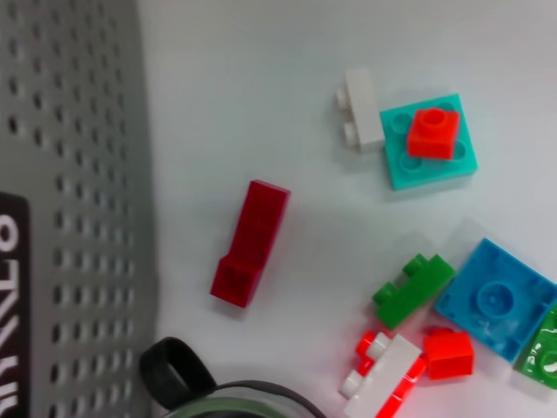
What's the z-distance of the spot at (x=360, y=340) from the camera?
8.1 inches
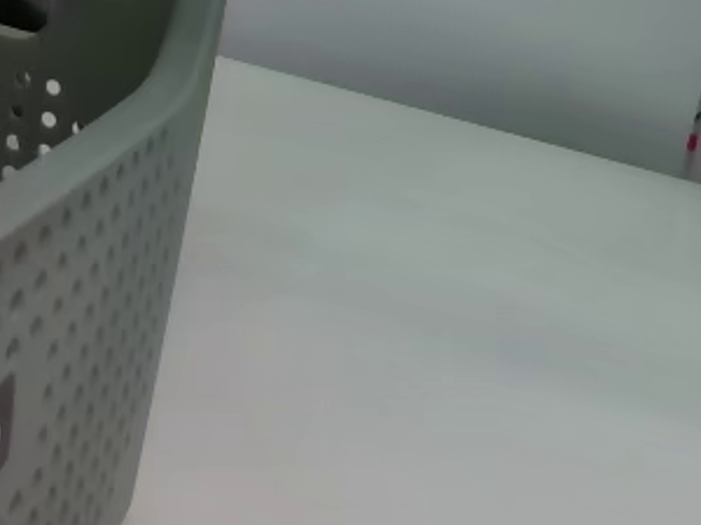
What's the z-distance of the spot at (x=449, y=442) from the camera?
21.1 inches
